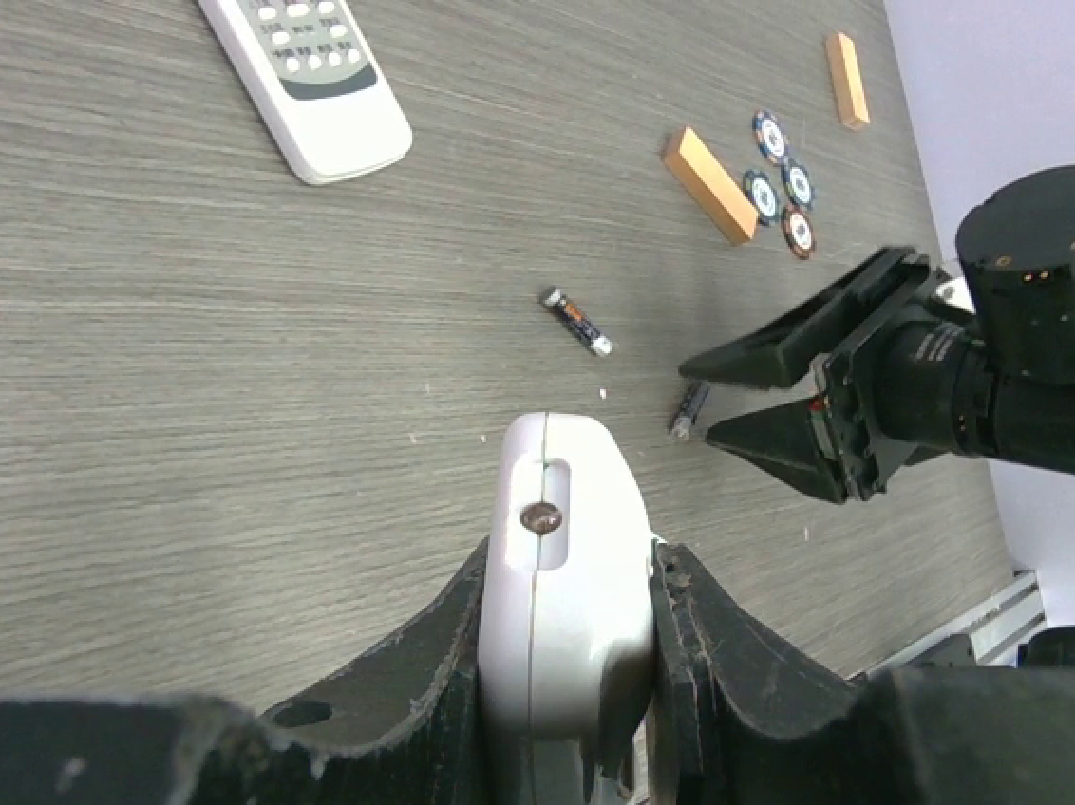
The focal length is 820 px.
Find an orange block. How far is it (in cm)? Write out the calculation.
Location: (690, 160)
Edges: (672, 139), (751, 236)
Size in the image = √((751 - 672)² + (236 - 139)²) = 125 px
Real size ≈ 7.8 cm
Depth = focal length × real size / size in the image = 820 × 7.8 / 125 = 51.2 cm
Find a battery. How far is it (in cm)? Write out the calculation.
Location: (555, 299)
Edges: (546, 290), (609, 354)
Size in the image = √((609 - 546)² + (354 - 290)²) = 90 px
Real size ≈ 4.4 cm
Depth = focal length × real size / size in the image = 820 × 4.4 / 90 = 40.1 cm
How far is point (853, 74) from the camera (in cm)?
68.1
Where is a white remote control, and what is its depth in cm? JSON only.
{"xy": [293, 42], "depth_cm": 29.7}
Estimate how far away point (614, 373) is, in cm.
41.5
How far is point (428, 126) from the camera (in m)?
0.358
